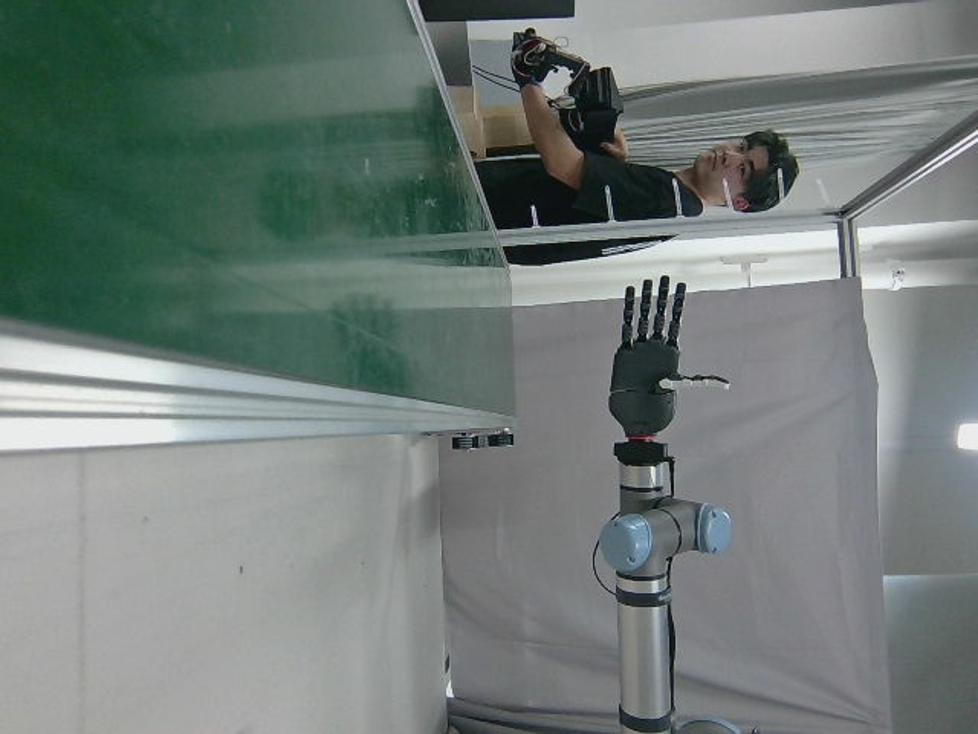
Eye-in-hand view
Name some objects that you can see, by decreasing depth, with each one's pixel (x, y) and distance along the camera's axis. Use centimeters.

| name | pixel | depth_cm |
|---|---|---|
| gray curtain | [871, 113] | 258.6 |
| gray curtain | [781, 632] | 149.5 |

